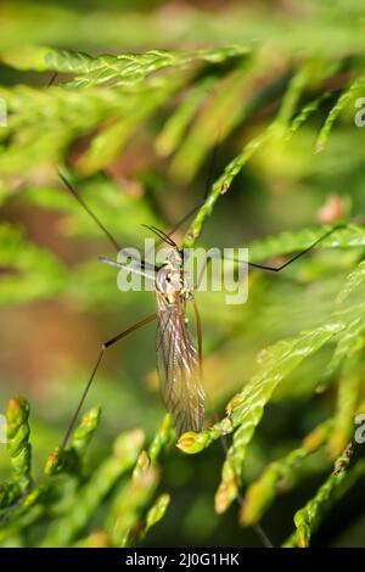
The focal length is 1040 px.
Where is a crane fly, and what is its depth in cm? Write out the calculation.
Location: (170, 325)
Edges: (178, 432), (205, 196)
Apparent size = √((205 − 178)² + (432 − 196)²) = 238 px
Actual size ≈ 2.1 cm
Distance from the camera = focal length × actual size ÷ apparent size = 1040 × 2.1 ÷ 238 = 9.2 cm
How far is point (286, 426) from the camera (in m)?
0.11
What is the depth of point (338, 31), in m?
0.09
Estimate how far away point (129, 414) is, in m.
0.12
